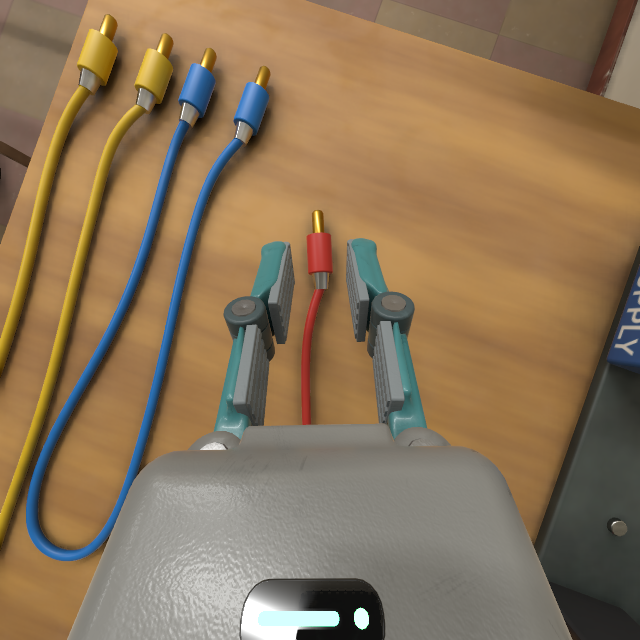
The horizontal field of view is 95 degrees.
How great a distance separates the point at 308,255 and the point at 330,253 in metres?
0.014

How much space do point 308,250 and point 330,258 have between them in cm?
1.5

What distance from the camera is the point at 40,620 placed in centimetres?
19.6

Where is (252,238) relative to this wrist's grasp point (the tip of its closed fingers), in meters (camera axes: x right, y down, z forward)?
(-0.045, -0.036, 0.060)

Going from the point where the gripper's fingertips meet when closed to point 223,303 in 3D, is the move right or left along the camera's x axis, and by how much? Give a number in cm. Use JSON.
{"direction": "left", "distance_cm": 6.5}

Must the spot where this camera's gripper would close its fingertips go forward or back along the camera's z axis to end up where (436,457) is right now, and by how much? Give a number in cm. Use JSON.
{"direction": "back", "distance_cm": 8.2}

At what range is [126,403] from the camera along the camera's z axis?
0.196 meters

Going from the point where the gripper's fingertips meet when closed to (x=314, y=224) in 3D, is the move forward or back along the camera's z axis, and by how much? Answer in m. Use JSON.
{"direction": "forward", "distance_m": 0.048}

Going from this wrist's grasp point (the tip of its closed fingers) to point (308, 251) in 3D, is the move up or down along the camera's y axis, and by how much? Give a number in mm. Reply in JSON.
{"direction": "up", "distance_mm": 24}

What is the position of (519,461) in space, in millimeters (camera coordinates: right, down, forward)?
(130, 92, 189)

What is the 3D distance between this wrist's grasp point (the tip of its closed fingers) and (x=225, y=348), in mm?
95

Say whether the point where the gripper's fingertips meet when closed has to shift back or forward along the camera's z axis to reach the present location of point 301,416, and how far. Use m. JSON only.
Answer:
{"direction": "forward", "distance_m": 0.058}

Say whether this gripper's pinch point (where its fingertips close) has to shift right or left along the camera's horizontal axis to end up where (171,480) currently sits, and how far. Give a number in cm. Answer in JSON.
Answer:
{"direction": "left", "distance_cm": 2.6}

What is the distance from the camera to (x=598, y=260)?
0.622ft

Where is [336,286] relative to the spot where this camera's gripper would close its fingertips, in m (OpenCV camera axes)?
(0.011, -0.004, 0.058)

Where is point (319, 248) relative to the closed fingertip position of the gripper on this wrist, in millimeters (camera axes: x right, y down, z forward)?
(0, -25, 43)

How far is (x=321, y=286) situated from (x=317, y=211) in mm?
47

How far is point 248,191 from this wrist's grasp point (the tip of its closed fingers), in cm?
10.3

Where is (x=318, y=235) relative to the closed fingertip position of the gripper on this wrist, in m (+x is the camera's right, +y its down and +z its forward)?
(-0.001, -0.033, 0.043)

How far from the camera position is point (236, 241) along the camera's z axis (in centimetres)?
19.6
